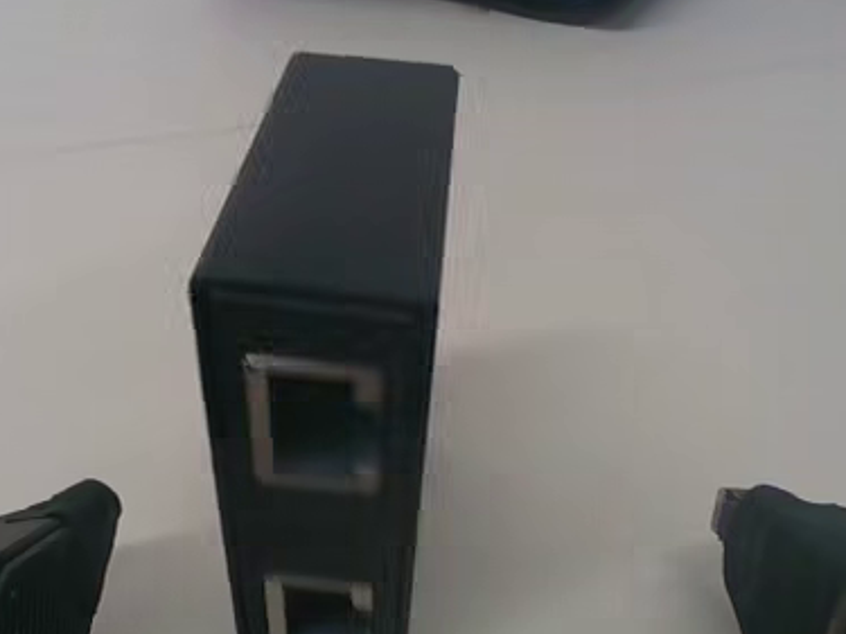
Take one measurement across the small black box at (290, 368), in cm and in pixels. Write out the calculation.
Physical size ~ 2.0 cm
Endpoints: (196, 360), (432, 381)
Size in the image = sqrt((432 - 196)**2 + (381 - 360)**2) = 237 px
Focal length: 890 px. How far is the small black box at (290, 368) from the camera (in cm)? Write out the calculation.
Depth = focal length * physical size / size in the image = 890 * 2.0 / 237 = 7.5 cm
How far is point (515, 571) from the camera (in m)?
0.110
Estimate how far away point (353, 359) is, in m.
0.072
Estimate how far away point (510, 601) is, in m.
0.108
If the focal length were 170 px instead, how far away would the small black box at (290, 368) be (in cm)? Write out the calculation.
Depth = focal length * physical size / size in the image = 170 * 2.0 / 237 = 1.4 cm
